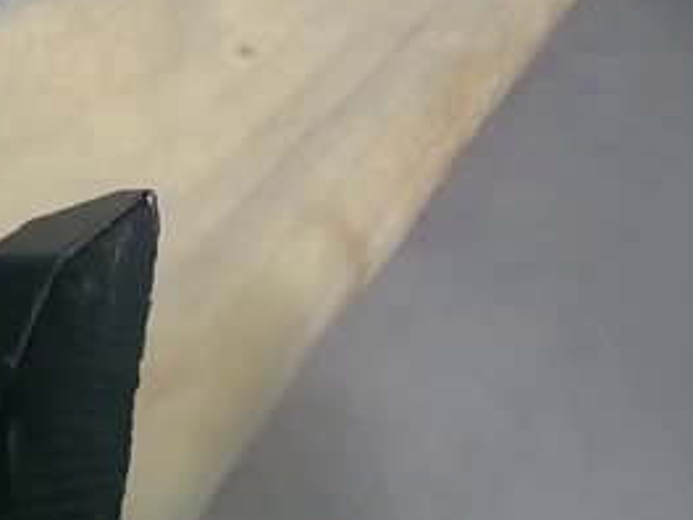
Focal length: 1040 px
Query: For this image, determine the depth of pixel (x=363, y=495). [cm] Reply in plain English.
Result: The z-distance from the camera to pixel (x=363, y=495) is 19.0 cm.
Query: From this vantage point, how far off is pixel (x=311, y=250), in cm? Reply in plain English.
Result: Pixel (x=311, y=250) is at a depth of 21.5 cm.
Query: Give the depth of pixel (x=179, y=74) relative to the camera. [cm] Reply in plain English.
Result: Looking through the camera, pixel (x=179, y=74) is about 22.7 cm away.
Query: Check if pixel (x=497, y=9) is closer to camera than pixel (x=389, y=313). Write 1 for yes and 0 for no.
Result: 0
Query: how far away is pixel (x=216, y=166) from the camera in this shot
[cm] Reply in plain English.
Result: From where the picture was taken, pixel (x=216, y=166) is about 21.4 cm away.
